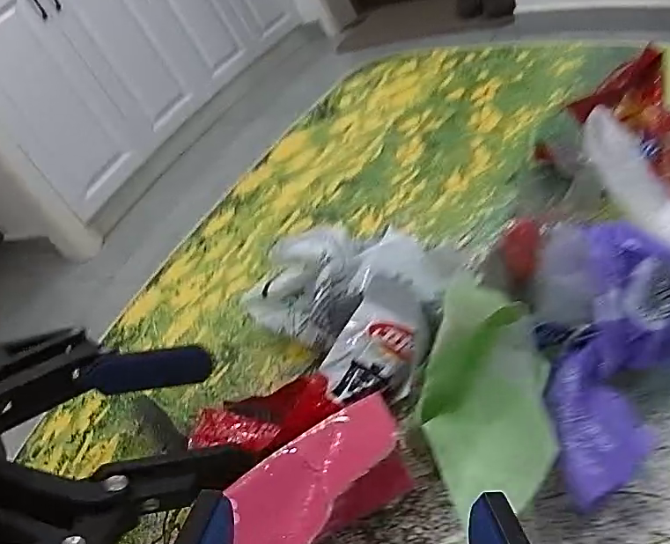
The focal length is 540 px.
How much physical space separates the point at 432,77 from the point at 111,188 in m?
1.612

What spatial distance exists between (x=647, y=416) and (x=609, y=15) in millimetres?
1617

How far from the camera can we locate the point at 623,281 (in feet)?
0.486

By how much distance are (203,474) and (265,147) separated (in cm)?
161.7

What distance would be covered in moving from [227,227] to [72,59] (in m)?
1.609

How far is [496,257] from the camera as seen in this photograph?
0.541ft

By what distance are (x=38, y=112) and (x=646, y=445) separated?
183.1 centimetres

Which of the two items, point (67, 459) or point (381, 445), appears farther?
point (67, 459)

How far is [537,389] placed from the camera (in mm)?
133

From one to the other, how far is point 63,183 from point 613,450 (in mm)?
1824

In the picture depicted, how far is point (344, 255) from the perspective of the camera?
0.726 feet

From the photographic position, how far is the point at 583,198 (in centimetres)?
21.3

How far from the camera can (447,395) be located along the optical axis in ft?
0.548

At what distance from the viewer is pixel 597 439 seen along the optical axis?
0.130 meters

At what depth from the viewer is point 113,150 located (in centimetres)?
176.6

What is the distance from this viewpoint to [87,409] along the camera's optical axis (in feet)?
0.983

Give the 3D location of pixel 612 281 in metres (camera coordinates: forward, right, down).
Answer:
(0.149, 0.083, 0.000)

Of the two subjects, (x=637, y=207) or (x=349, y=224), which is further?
(x=349, y=224)

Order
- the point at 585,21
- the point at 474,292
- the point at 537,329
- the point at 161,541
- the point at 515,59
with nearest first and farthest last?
the point at 474,292
the point at 537,329
the point at 161,541
the point at 515,59
the point at 585,21

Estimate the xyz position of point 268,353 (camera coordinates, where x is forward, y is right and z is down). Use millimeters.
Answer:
(262, -32, 39)

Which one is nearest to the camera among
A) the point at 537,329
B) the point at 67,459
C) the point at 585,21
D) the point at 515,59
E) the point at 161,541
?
the point at 537,329

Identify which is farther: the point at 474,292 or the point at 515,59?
the point at 515,59

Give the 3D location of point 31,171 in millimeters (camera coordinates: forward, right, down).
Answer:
(1531, -961, -357)
